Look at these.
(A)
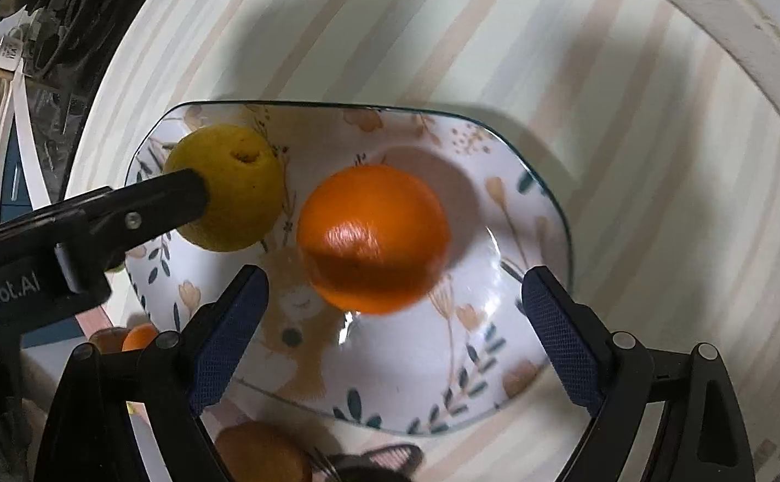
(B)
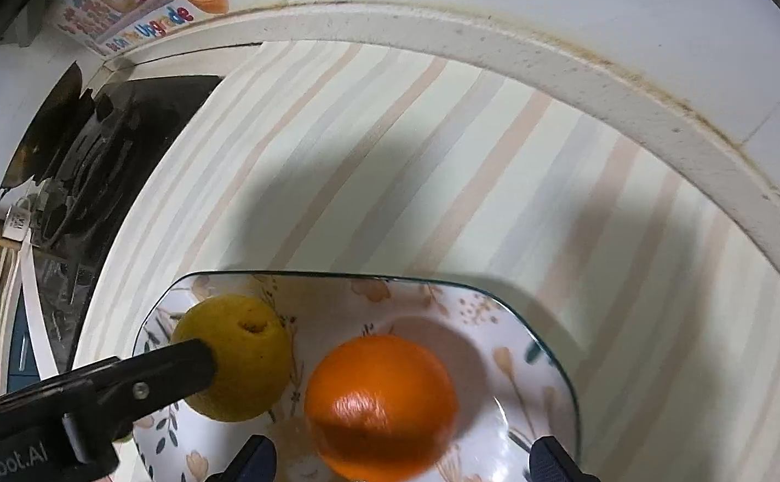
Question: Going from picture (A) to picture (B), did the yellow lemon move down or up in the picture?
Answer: down

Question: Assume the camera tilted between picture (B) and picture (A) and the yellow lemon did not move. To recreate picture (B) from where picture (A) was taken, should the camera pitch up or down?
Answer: up

